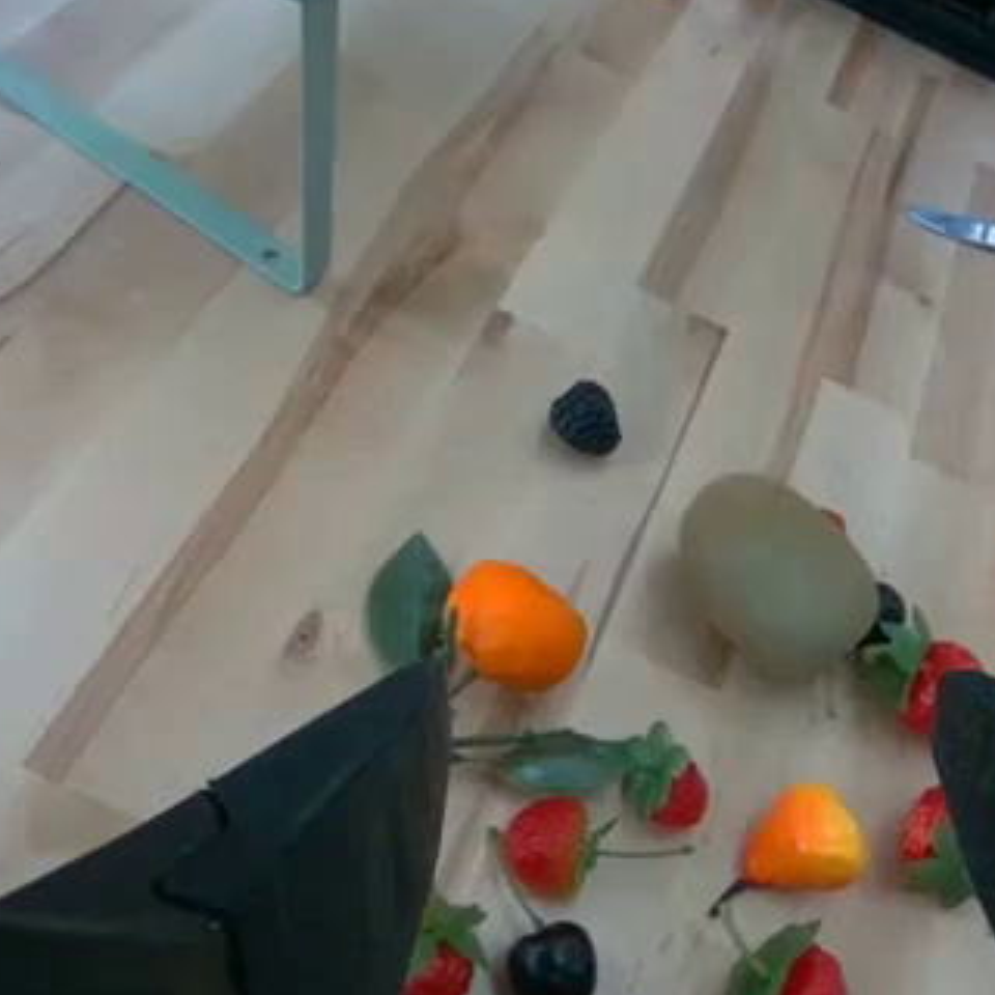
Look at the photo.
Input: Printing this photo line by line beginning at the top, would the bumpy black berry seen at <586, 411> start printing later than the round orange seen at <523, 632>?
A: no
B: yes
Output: A
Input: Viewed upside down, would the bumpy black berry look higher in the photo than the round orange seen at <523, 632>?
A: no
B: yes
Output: A
